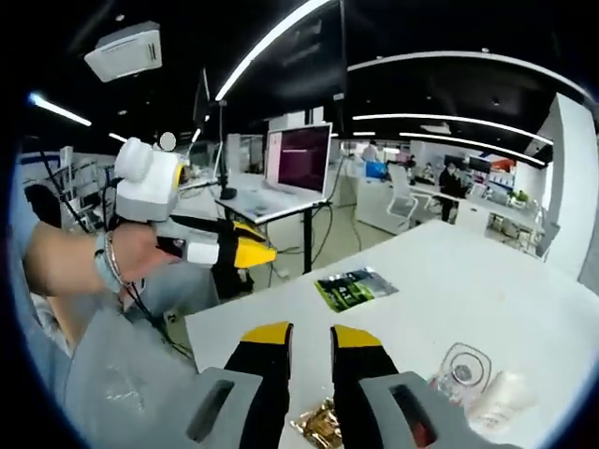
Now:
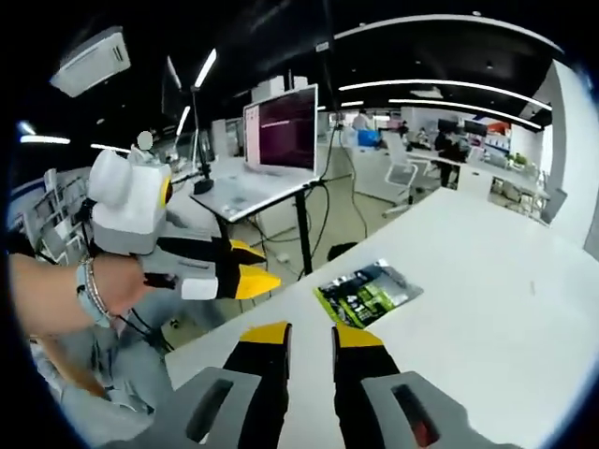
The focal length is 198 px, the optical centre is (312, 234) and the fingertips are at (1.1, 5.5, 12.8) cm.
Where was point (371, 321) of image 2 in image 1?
[354, 304]
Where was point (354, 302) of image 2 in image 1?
[344, 292]
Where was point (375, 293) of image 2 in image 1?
[361, 288]
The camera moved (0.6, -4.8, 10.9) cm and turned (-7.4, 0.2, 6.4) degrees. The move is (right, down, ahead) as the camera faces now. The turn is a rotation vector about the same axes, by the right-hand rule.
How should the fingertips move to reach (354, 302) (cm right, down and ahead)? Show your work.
Match in image 1: (344, 292)
Lens distortion: small
Corrected for the turn = (344, 292) rotated by (7.4, -0.2, -6.4) degrees = (347, 261)
Shift in y = 261 - 302 = -41 px
Pixels from centre = 261 - 234 = 27 px
Depth = (focal length * move down - pixels from centre * move ahead) / shift = (198 * (-4.8) - 27 * 10.9) / (-41) = (-950.4 - 294.3) / (-41) = -1244.7 / (-41) = 30.4 cm
Right of the camera: about 6.8 cm
Down from the camera: about 11.2 cm
From the fingertips = (right, down, depth) - fingertips = (6.8, 11.2, 30.4) - (1.1, 5.5, 12.8) = (5.7, 5.7, 17.6) cm
Between the fingers? no
